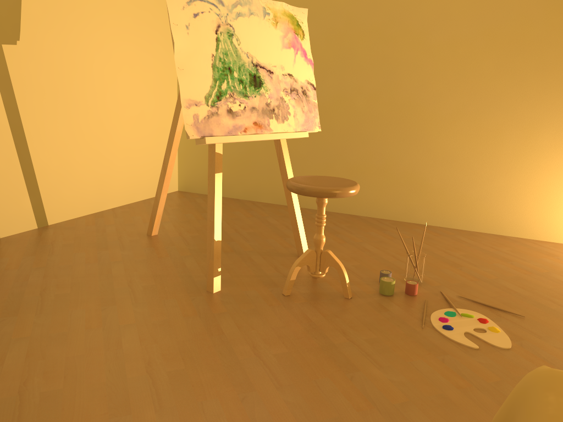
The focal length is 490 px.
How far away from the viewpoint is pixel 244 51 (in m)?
2.46

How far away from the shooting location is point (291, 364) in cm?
175

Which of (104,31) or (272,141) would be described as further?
(272,141)

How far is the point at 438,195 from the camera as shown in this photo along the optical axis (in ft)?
12.3

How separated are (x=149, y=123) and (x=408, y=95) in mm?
2162

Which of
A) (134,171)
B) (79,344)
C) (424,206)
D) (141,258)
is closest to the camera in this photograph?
(79,344)

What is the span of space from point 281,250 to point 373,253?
0.58m

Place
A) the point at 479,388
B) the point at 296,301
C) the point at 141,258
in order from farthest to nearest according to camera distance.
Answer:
the point at 141,258 > the point at 296,301 > the point at 479,388

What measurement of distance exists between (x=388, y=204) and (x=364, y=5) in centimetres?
154

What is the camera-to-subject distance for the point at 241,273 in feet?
8.57

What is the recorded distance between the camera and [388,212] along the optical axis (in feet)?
12.9

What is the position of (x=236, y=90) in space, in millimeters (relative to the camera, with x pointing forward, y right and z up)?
(2398, -220, 591)

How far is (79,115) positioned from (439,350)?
287 centimetres

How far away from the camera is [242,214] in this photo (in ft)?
12.8

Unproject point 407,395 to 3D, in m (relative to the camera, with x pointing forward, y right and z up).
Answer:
(1.60, 0.41, -0.61)

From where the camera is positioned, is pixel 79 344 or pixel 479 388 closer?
pixel 479 388

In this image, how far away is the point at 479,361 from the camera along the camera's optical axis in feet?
5.99

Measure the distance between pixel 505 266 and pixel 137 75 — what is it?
10.1 feet

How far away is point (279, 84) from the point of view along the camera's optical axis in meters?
2.66

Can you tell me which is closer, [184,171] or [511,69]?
[511,69]

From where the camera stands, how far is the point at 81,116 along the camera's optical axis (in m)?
3.50

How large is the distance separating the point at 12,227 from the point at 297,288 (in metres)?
1.93

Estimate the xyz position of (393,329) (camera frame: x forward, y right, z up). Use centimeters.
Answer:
(205, 47, -50)
